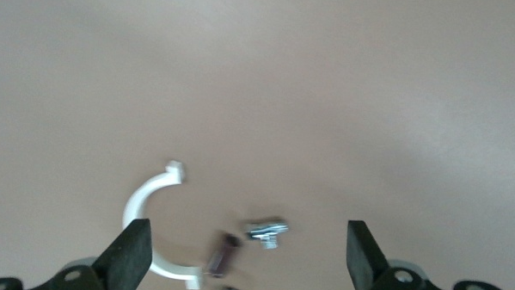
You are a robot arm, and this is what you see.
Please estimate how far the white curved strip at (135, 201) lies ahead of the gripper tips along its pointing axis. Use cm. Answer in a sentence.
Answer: In the pointing direction, the distance still to close between the jaws and the white curved strip at (135, 201) is 32 cm.
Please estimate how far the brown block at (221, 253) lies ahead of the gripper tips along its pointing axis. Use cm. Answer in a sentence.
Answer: In the pointing direction, the distance still to close between the jaws and the brown block at (221, 253) is 31 cm.
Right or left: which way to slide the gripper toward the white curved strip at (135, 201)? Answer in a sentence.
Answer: The white curved strip at (135, 201) is positioned to the gripper's left.
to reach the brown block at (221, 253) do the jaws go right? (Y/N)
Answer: N.
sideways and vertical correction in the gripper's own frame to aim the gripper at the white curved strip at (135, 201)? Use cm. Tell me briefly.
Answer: Shift 19 cm to the left and 10 cm down.
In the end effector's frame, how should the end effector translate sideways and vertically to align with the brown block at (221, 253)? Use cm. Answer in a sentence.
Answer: It's 6 cm to the left and 17 cm down in the gripper's frame.
